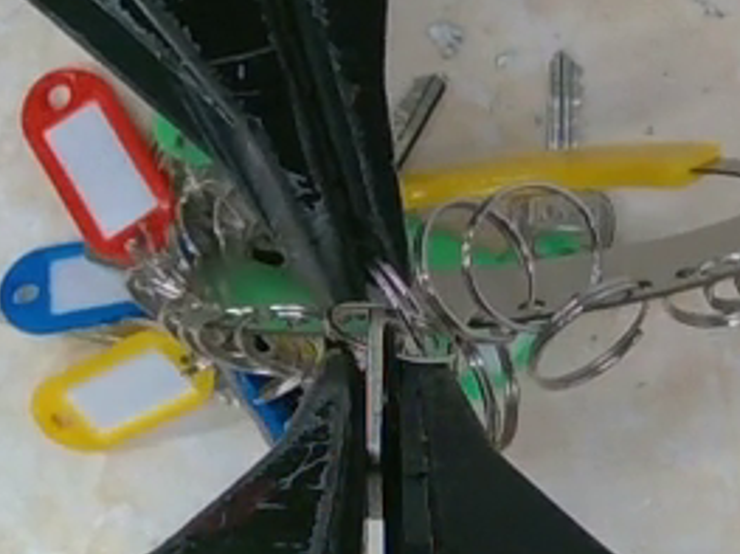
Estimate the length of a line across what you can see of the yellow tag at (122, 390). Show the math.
True size ≈ 2.0 cm
Edge pixels: (104, 354), (143, 431)
Apparent size = √((143 − 104)² + (431 − 354)²) = 86 px
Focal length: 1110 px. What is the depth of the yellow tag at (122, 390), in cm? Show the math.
Depth = focal length × true size ÷ apparent size = 1110 × 2.0 ÷ 86 = 25.8 cm
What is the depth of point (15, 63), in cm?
25.2
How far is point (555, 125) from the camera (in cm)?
26.7
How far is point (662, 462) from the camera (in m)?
0.275
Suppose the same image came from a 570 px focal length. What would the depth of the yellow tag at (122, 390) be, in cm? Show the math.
Depth = focal length × true size ÷ apparent size = 570 × 2.0 ÷ 86 = 13.3 cm
